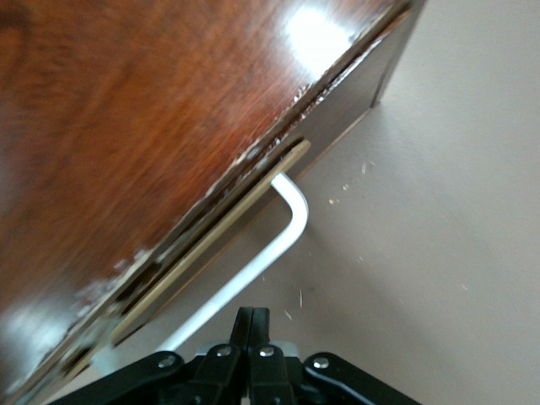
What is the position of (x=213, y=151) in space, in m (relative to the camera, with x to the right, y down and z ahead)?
(-0.021, -0.019, 0.115)

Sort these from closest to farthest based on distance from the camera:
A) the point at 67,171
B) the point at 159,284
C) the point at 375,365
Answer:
the point at 67,171 < the point at 159,284 < the point at 375,365

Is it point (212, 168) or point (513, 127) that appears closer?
point (212, 168)

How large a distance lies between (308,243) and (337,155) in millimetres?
89

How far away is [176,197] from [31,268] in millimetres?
76

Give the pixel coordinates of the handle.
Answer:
(292, 230)

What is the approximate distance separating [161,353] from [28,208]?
8.3 centimetres

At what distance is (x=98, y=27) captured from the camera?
0.12m

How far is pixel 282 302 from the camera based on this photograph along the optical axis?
1.101 ft

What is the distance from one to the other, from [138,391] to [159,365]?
0.036 feet

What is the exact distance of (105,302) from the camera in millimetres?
133

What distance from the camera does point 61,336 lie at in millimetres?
138

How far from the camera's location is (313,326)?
331mm

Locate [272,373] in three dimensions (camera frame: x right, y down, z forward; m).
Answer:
(0.000, 0.053, 0.104)

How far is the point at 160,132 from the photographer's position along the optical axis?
118 mm

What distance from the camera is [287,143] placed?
0.436 ft

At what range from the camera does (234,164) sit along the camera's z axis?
4.52 inches
